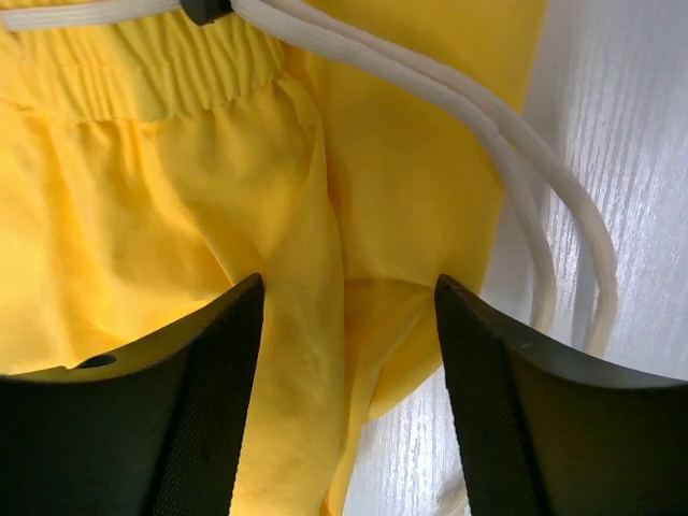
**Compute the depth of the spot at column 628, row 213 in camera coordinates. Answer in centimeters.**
14.8 centimeters

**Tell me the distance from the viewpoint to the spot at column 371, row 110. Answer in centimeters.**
14.1 centimeters

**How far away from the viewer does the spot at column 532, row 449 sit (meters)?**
0.073 meters

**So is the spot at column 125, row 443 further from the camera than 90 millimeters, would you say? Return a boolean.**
false

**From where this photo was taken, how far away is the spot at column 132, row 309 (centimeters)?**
15.9 centimeters

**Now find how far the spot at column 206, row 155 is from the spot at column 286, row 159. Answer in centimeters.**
2.7 centimeters

